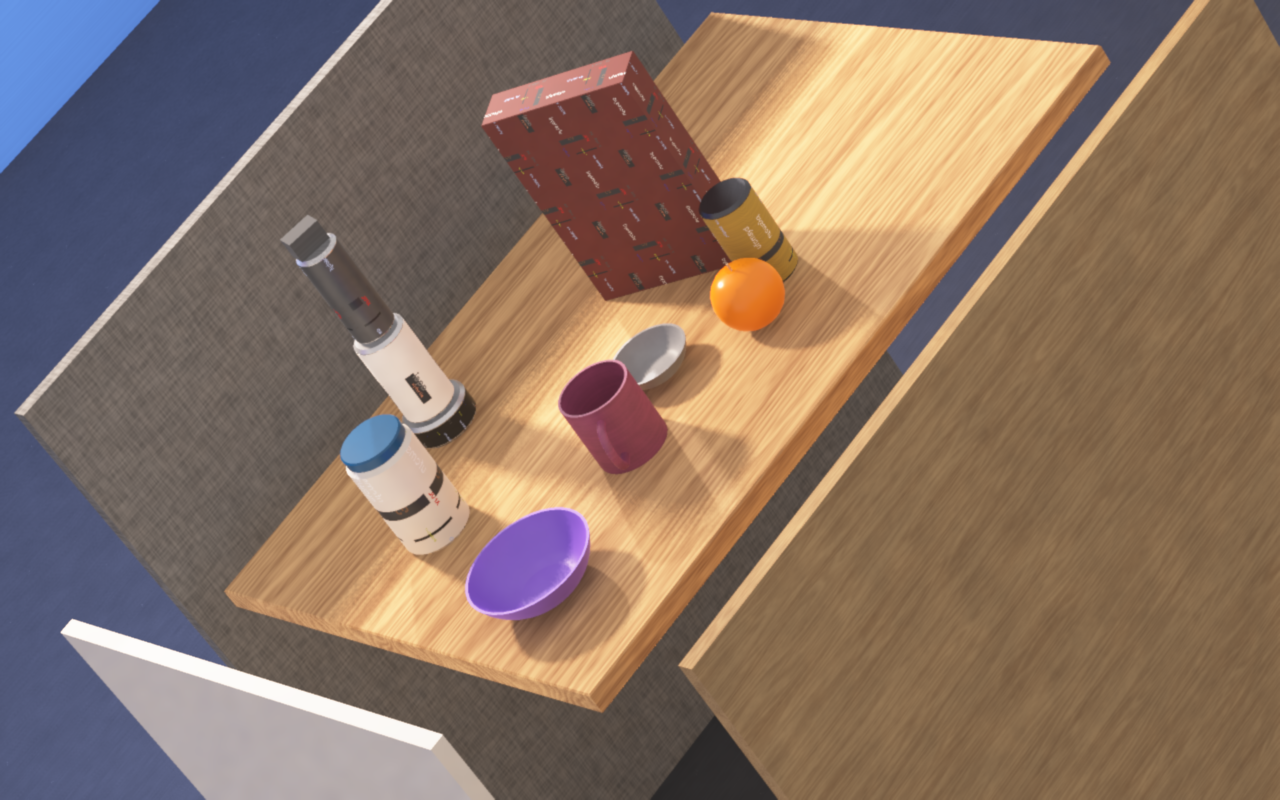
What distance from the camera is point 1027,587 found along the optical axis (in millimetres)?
4208

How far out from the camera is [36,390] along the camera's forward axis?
4.629 m

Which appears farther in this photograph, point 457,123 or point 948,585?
point 457,123

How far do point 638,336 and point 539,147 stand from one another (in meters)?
0.241

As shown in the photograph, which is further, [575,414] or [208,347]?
[208,347]

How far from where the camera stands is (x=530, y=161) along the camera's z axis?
456.7 centimetres

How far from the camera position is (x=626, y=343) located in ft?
14.963

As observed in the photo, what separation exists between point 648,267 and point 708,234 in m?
0.096

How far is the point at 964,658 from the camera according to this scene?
416.0cm

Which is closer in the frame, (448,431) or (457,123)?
(448,431)

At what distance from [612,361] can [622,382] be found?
34mm

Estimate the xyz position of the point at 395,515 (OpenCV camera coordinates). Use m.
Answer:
(-0.272, 0.128, 4.472)

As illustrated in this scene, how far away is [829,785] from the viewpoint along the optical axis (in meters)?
4.055

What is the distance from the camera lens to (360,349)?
458.9 cm

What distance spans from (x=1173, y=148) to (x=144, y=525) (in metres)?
1.305

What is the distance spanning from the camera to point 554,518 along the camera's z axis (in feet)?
14.353

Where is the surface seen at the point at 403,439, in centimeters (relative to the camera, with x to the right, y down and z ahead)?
(-26.1, 4.4, 444.2)
